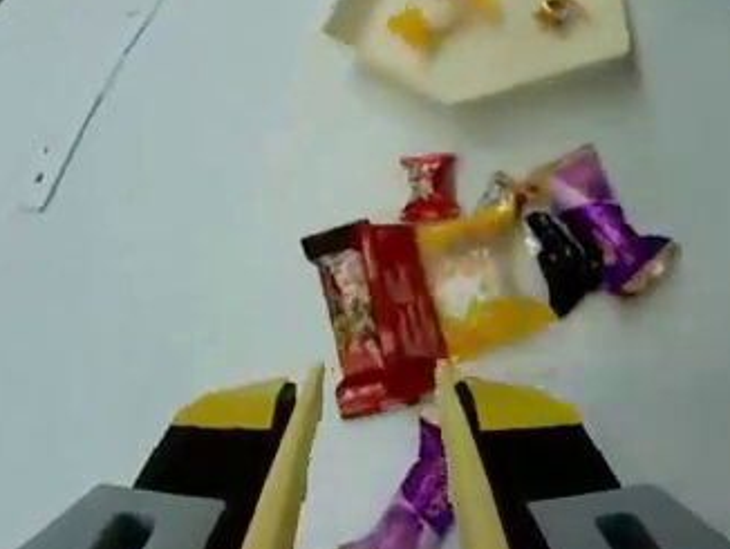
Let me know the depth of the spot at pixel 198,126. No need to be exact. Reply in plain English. The camera is 32cm from the spot at pixel 198,126.
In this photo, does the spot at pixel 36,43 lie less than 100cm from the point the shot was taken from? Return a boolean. true
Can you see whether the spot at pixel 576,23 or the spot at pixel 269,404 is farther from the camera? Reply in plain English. The spot at pixel 576,23, it's more distant.
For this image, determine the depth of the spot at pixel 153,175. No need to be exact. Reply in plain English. Around 31cm.
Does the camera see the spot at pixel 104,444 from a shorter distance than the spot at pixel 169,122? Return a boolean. true
